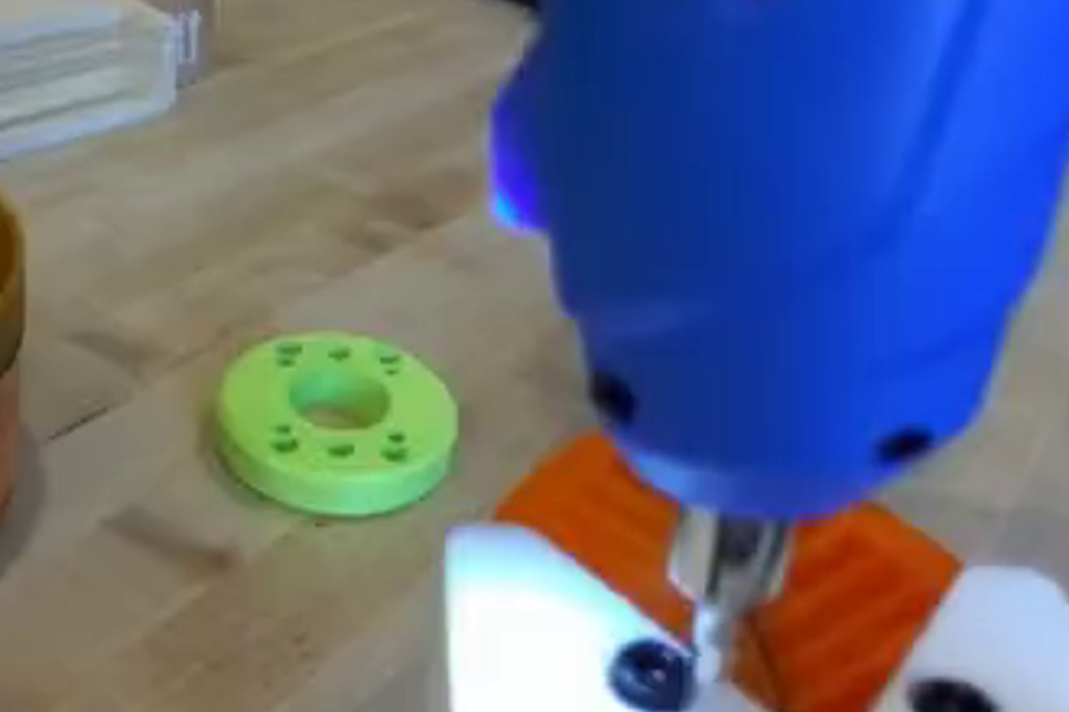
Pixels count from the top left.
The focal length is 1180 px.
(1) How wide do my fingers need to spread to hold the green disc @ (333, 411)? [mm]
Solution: 87 millimeters.
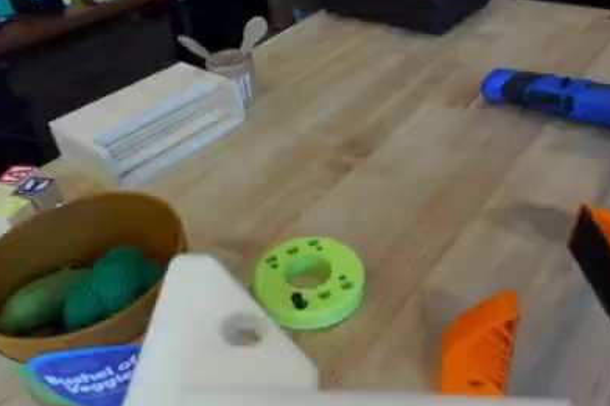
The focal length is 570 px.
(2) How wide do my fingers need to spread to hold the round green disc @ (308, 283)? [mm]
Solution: 85 millimeters.
